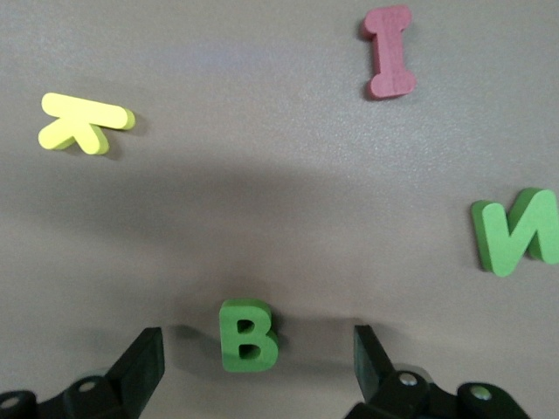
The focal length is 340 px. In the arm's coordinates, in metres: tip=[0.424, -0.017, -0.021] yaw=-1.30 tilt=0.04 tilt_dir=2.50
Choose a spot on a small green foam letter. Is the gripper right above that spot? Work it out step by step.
Small green foam letter: at (249, 340)
Going straight down, the gripper lands at: (258, 333)
Error right in the picture ≈ -0.002 m
Error up in the picture ≈ 0.007 m (measured in the arm's xy plane; from this camera angle, the point appears below the landing spot)
Picture right, in the arm's axes = (cos(yaw), sin(yaw)) = (cos(-1.30), sin(-1.30)) = (0.267, -0.964)
Picture up, in the arm's axes = (-sin(yaw), cos(yaw)) = (0.964, 0.267)
Move = error right × picture right + error up × picture up = -0.002 × (0.267, -0.964) + 0.007 × (0.964, 0.267) = (0.006, 0.004) m
Target = tip + move = (0.424, -0.017) + (0.006, 0.004) = (0.430, -0.013) m
Length of the move = √(0.006² + 0.004²) = 0.007 m
Lined up (within 0.02 m)? 0.007 < 0.02, so yes
